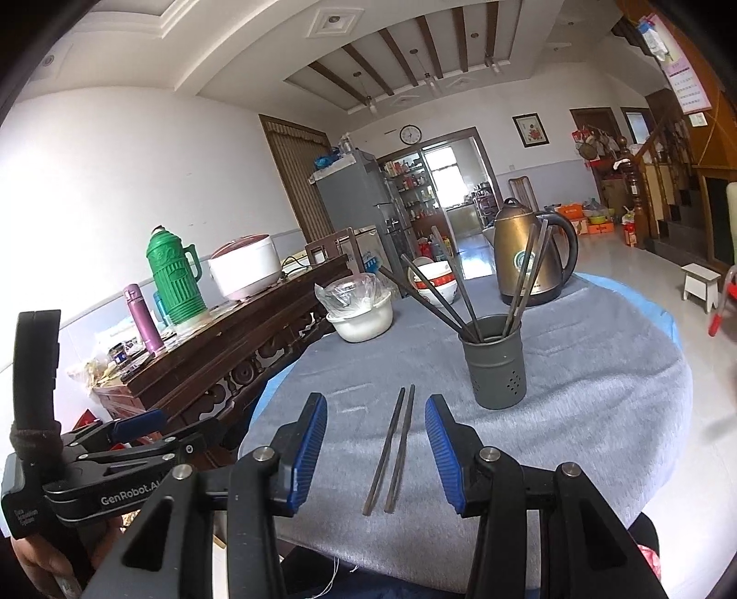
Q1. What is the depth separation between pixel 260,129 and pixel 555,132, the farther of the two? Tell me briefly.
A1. Approximately 2.7 feet.

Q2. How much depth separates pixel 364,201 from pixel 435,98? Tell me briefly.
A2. Something like 1.7 feet.

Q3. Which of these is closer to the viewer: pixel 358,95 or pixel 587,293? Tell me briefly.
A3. The closer one is pixel 587,293.

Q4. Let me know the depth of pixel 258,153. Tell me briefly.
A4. 7.3 feet or so.

